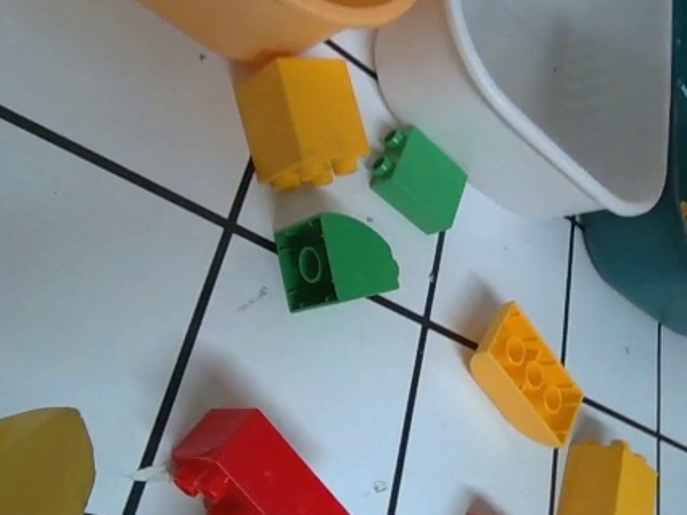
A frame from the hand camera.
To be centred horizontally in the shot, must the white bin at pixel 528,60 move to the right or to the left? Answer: left
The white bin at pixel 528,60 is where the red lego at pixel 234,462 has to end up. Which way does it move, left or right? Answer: right
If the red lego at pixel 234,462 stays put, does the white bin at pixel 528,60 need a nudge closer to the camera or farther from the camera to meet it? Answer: closer
